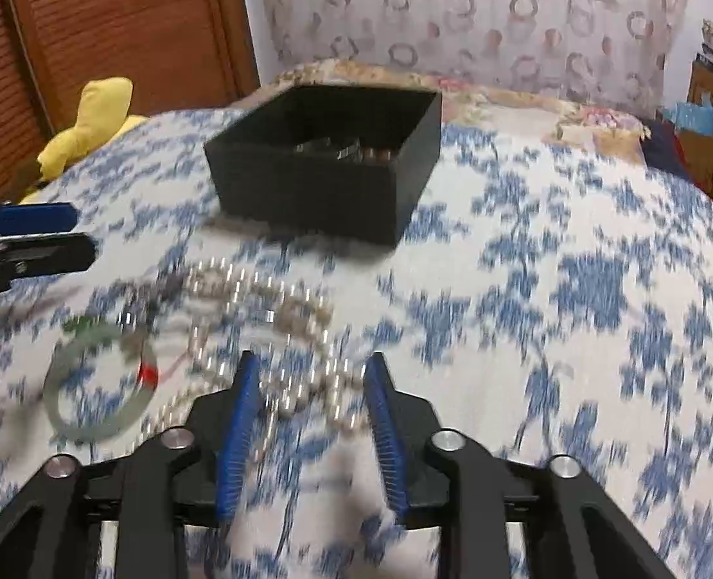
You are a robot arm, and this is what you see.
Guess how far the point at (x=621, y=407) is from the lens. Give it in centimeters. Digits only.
14.9
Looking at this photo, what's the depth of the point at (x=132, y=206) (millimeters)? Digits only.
294
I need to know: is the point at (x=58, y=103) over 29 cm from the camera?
Yes
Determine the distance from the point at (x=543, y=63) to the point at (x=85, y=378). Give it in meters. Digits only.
2.160
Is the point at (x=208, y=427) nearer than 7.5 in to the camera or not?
Yes
